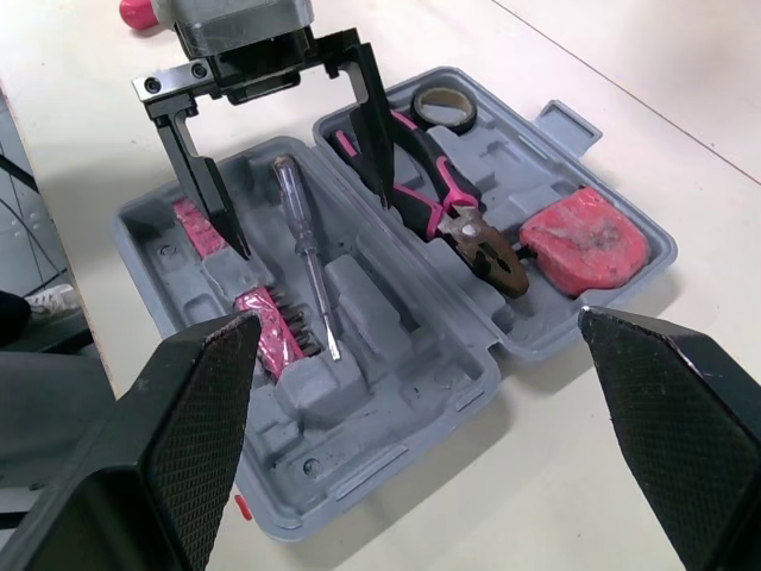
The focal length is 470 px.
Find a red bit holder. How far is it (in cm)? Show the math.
Pixel: (587, 246)
Opposite edges: (555, 204), (617, 286)
Size in the image = √((617 − 555)² + (286 − 204)²) = 103 px
True size ≈ 5.7 cm
Depth = focal length × true size / size in the image = 470 × 5.7 / 103 = 26.0 cm
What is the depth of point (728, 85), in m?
0.35
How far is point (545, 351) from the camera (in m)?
0.21
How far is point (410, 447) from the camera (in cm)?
19.3
